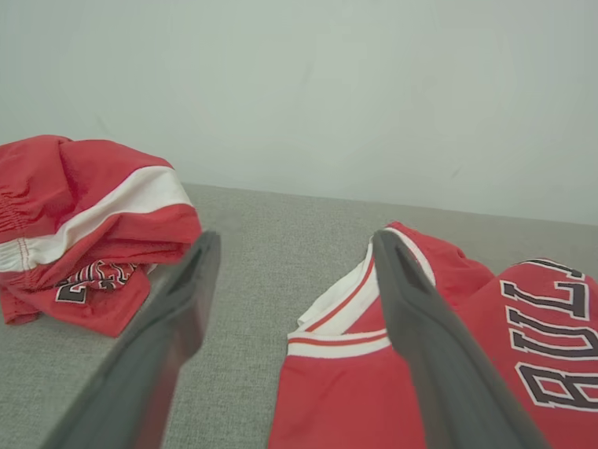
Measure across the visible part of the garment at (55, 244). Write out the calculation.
True size ≈ 11.9 cm
Edges: (47, 314), (68, 139)
Size in the image = √((68 - 47)² + (314 - 139)²) = 176 px
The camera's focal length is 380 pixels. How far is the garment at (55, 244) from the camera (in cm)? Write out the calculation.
Distance from the camera = focal length × true size / size in the image = 380 × 11.9 / 176 = 25.7 cm
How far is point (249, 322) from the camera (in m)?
0.268
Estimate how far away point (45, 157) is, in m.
0.247
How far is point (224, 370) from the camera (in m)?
0.233
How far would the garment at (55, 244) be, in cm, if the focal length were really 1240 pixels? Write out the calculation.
Distance from the camera = focal length × true size / size in the image = 1240 × 11.9 / 176 = 83.8 cm
